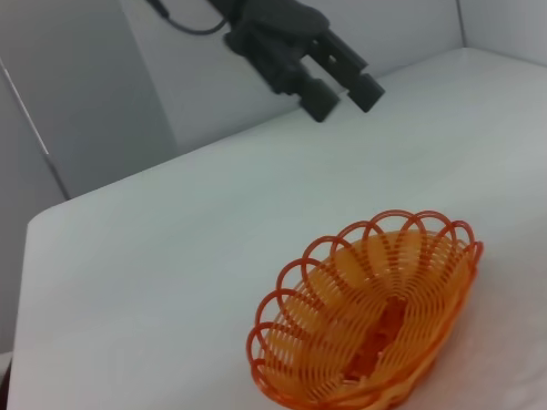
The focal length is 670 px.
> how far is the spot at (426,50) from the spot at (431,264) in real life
0.501 m.
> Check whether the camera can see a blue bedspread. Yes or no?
No.
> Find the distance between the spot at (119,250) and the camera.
0.650 m.
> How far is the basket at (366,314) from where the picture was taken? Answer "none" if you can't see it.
0.442 m.
